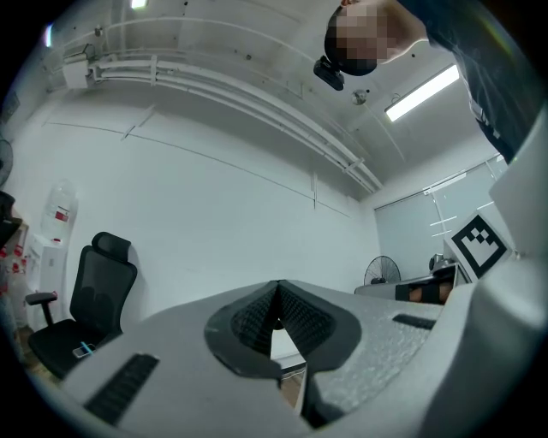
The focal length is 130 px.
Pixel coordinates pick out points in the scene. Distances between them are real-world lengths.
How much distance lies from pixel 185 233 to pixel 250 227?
56.8cm

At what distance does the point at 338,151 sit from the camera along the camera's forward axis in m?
1.573

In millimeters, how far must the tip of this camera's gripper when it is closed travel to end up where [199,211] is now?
1117

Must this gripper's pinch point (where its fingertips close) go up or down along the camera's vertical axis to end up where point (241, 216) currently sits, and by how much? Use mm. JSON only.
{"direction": "up", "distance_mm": 64}

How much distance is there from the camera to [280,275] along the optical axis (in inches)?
47.46

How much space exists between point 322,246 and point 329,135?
1.401 m

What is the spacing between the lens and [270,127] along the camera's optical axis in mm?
1759

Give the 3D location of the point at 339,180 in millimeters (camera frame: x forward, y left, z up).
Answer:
(2258, -1263, 709)

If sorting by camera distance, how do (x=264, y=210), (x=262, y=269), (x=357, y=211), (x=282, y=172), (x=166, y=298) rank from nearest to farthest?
(x=166, y=298), (x=262, y=269), (x=264, y=210), (x=282, y=172), (x=357, y=211)

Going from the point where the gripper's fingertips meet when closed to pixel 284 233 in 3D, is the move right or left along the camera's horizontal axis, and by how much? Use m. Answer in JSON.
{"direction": "right", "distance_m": 0.113}

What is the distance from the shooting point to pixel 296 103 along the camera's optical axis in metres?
1.595

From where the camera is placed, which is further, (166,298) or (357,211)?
(357,211)

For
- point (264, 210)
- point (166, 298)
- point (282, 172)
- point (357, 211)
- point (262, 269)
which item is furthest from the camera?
point (357, 211)

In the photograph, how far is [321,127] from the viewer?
4.276 ft

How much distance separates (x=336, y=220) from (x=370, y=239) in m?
0.915

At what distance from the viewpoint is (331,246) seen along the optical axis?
165.2cm

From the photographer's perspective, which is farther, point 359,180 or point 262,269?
point 359,180

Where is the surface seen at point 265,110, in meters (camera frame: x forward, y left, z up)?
(1.174, 0.080, 1.163)

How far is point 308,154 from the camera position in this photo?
2.006 metres

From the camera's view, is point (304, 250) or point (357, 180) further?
point (357, 180)

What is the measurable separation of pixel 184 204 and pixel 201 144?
2.342 ft

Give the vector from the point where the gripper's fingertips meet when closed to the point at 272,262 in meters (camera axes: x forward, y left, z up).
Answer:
(1.097, 0.013, -0.383)

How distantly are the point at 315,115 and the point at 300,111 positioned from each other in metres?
0.246

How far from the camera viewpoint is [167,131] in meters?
1.017

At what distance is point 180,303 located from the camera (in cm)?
75.0

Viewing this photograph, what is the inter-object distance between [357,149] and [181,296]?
327.8 centimetres

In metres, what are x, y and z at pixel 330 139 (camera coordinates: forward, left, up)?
(1.394, -0.721, 0.980)
